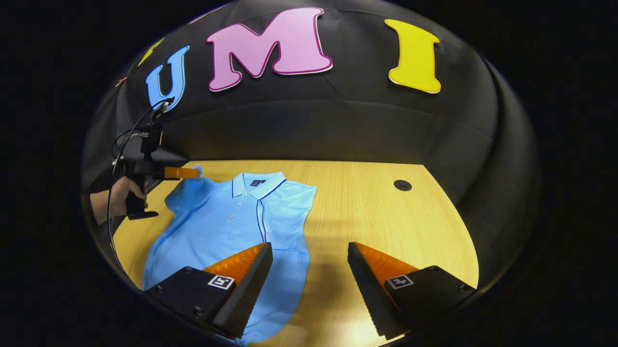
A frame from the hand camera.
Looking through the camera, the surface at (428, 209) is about 0.294 metres away.
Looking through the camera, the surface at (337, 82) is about 0.321 metres away.
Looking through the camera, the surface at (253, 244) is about 0.262 metres away.
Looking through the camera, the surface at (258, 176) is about 0.489 metres away.
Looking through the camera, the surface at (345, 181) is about 0.435 metres away.
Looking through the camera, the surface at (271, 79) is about 0.325 metres away.
